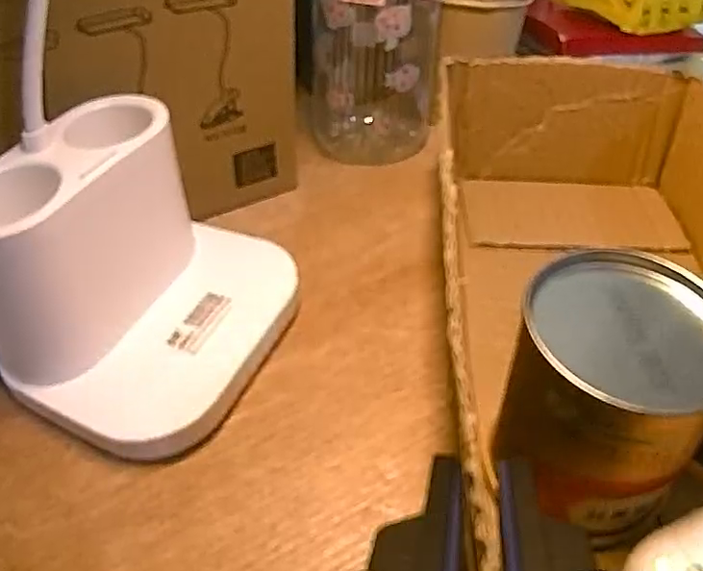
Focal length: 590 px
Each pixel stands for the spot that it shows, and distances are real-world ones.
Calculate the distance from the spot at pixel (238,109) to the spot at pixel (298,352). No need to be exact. 11 cm
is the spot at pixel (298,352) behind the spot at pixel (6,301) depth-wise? Yes
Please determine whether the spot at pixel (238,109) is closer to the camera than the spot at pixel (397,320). No
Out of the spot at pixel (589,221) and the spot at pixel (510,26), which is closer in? The spot at pixel (589,221)
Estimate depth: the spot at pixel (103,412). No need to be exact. 17 cm
